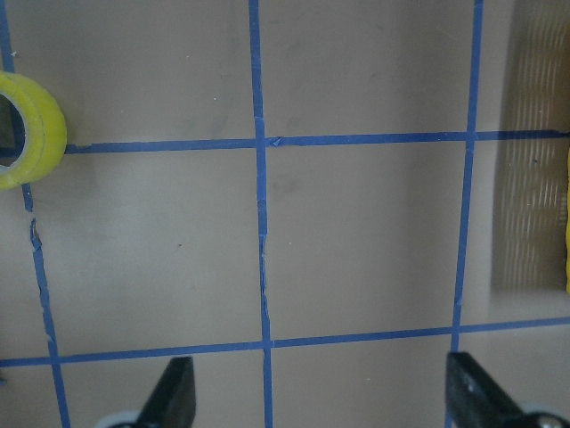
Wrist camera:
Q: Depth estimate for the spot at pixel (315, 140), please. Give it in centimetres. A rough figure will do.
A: 45 cm
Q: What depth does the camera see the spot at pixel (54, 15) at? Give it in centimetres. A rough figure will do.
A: 40 cm
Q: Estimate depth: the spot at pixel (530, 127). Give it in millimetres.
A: 472 mm
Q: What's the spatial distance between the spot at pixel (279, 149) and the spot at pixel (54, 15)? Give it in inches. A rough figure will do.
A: 10 in
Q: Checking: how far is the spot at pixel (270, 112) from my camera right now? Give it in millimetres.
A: 438 mm
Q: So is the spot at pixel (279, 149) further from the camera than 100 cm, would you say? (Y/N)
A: N
